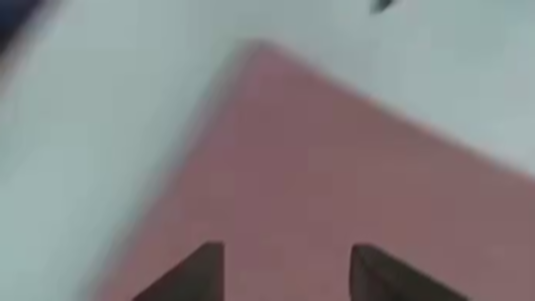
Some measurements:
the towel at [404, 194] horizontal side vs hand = right
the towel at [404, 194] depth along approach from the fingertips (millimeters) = 261
